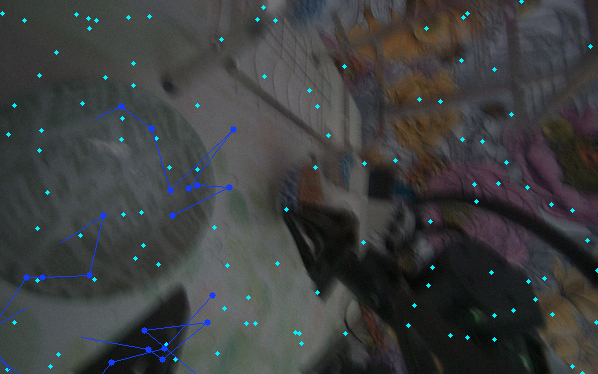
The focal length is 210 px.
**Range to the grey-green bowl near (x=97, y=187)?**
15.2 centimeters or so.

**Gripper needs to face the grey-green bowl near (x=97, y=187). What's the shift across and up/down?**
Needs 13.9 centimeters left and 1.5 centimeters up to point at the grey-green bowl near (x=97, y=187).

